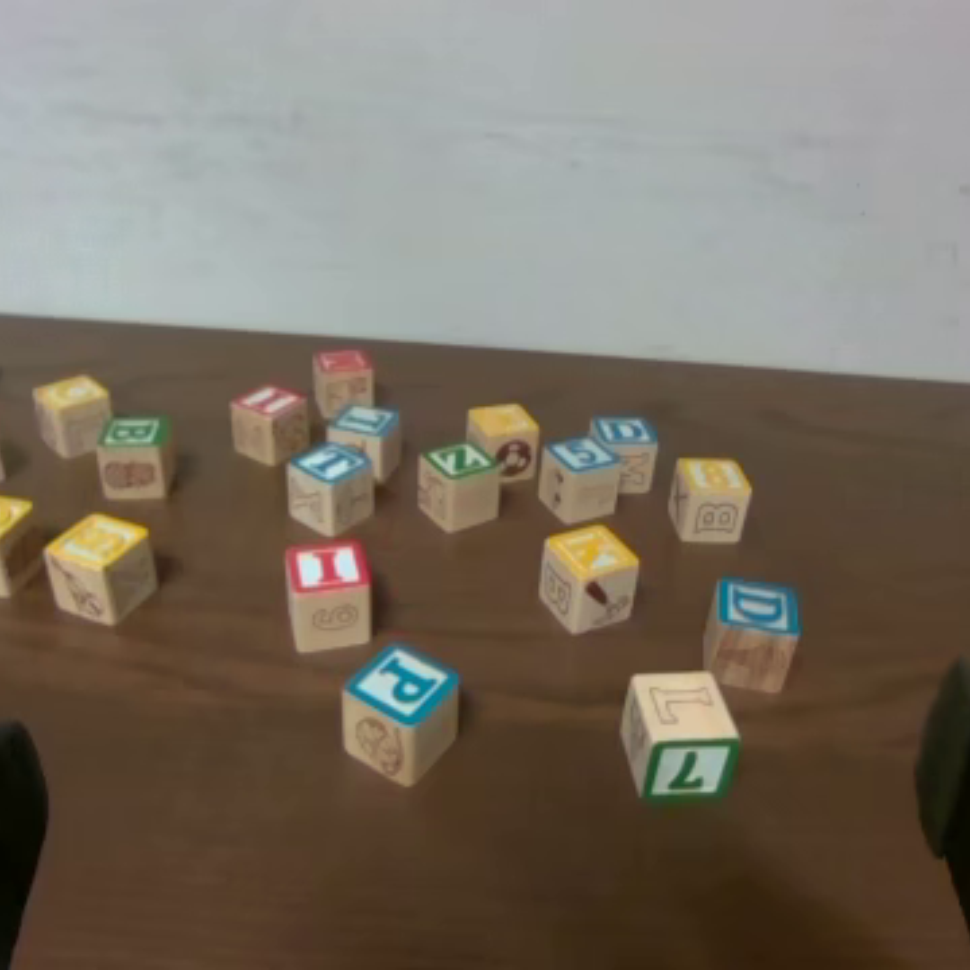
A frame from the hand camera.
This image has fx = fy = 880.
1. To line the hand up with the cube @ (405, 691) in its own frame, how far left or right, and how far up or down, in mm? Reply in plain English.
It's 25 mm to the left and 113 mm down.
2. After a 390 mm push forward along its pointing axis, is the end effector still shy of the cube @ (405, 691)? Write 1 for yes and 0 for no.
0
